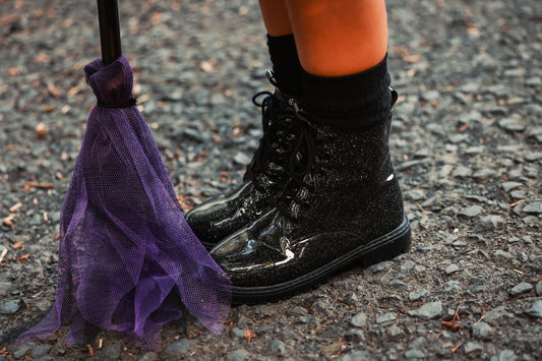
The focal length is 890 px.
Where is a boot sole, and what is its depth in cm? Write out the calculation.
Pixel: (332, 267)
Edge pixels: (236, 302), (409, 237)
Apparent size = sqrt((409 - 236)**2 + (302 - 237)**2) = 185 px
Actual size ~ 19.2 cm
Distance from the camera = focal length * actual size / apparent size = 890 * 19.2 / 185 = 92.4 cm
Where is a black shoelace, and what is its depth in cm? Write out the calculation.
Pixel: (299, 171)
Edge pixels: (289, 218), (307, 120)
Apparent size = sqrt((307 - 289)**2 + (218 - 120)**2) = 100 px
Actual size ~ 10.1 cm
Distance from the camera = focal length * actual size / apparent size = 890 * 10.1 / 100 = 89.9 cm
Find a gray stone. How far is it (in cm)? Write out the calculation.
Pixel: (428, 310)
Edge pixels: (408, 313), (441, 307)
Apparent size = sqrt((441 - 408)**2 + (313 - 307)**2) = 34 px
Actual size ~ 3.3 cm
Distance from the camera = focal length * actual size / apparent size = 890 * 3.3 / 34 = 86.4 cm
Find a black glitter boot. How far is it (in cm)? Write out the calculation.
Pixel: (322, 215)
Edge pixels: (235, 298), (396, 99)
Apparent size = sqrt((396 - 235)**2 + (298 - 99)**2) = 256 px
Actual size ~ 25.9 cm
Distance from the camera = focal length * actual size / apparent size = 890 * 25.9 / 256 = 90.0 cm
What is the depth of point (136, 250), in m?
0.886
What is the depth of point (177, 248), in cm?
89.7
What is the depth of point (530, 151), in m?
1.153
